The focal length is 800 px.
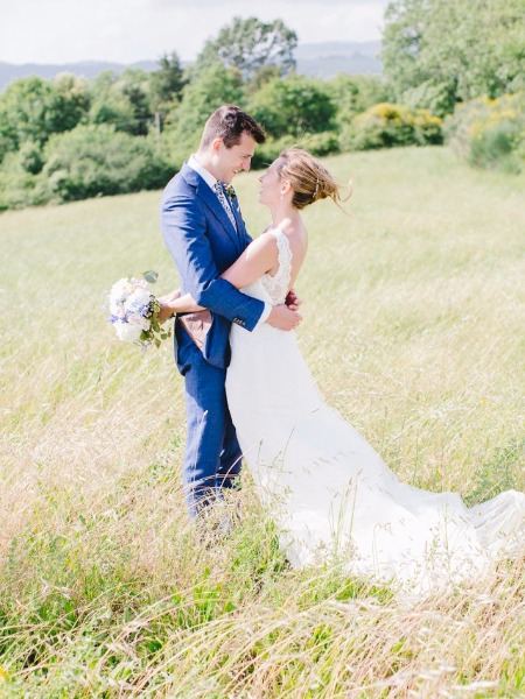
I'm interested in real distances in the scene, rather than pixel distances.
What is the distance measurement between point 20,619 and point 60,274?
1087 cm

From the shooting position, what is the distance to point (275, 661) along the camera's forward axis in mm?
2621

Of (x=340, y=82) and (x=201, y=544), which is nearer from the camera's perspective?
(x=201, y=544)

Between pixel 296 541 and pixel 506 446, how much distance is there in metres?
1.41

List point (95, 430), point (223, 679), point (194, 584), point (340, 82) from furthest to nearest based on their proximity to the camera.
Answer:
point (340, 82)
point (95, 430)
point (194, 584)
point (223, 679)

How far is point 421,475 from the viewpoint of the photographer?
414cm

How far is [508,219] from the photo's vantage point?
15617 mm

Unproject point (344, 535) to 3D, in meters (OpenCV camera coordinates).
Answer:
(0.36, 0.81, 3.48)

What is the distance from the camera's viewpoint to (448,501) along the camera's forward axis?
148 inches

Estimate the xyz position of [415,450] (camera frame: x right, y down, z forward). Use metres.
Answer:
(0.82, 0.54, 4.27)

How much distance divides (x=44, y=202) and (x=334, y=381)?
40581 mm

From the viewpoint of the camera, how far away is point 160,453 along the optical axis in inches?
165

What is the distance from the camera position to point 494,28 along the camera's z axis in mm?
39469

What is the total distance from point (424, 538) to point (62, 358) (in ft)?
11.3

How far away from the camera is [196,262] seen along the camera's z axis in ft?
11.3

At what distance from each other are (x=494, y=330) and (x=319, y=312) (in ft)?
5.78

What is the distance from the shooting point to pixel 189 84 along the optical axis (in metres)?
65.6

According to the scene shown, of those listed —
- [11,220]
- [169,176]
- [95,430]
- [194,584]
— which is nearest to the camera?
[194,584]

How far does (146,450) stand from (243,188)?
2557 cm

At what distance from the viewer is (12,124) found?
55094 millimetres

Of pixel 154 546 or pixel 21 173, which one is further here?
pixel 21 173

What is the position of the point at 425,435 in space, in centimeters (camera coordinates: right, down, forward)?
(90, 47, 439)
